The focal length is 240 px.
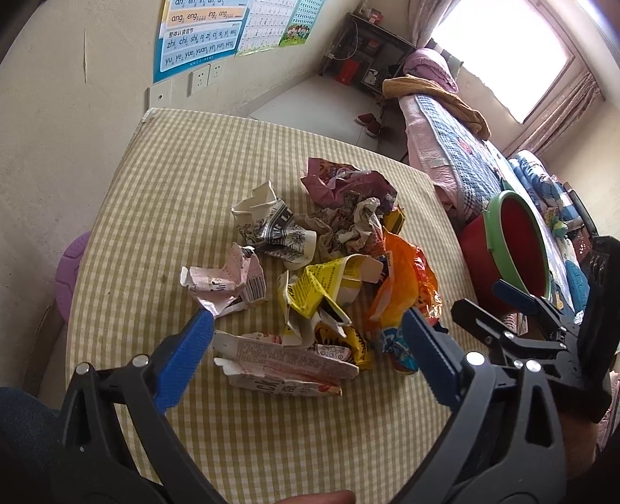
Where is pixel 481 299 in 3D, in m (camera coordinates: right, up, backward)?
(0.314, -0.102, -0.339)

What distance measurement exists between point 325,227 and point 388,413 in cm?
20.9

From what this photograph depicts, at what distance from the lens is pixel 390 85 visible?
1175 millimetres

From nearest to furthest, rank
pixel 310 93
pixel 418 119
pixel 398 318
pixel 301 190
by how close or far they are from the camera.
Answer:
pixel 398 318 < pixel 301 190 < pixel 418 119 < pixel 310 93

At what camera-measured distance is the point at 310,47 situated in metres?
1.276

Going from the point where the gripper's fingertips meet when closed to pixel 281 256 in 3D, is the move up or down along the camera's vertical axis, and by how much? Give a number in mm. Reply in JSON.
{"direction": "up", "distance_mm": 23}

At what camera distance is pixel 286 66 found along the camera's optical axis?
1.164 meters

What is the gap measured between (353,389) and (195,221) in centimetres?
22.7

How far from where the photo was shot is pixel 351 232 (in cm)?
22.6

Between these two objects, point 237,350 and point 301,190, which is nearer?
point 237,350

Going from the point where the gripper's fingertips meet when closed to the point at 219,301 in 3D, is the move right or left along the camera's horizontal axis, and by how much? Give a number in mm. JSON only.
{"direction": "left", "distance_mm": 67}

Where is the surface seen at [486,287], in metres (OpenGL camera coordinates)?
(0.310, -0.076, -0.326)

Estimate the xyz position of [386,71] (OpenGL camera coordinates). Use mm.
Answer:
(796, 1739, -1851)

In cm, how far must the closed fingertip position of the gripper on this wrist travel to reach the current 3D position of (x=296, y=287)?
5.9

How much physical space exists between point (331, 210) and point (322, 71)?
2247 mm

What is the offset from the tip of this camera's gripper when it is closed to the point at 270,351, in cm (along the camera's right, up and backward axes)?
(-2.7, -4.4, -3.0)

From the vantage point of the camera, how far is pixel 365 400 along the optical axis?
0.191m

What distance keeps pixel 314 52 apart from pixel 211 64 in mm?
1261

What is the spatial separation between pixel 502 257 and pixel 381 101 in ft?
7.211

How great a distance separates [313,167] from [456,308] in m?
0.214

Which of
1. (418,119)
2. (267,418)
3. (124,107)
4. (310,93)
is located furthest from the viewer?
(310,93)

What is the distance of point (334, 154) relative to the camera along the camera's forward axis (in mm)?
372

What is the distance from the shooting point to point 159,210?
21.1 centimetres

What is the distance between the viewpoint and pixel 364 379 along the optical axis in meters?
0.203

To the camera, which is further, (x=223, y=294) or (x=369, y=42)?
(x=369, y=42)

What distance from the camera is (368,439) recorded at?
0.168 metres

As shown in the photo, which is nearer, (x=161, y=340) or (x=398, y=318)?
(x=161, y=340)
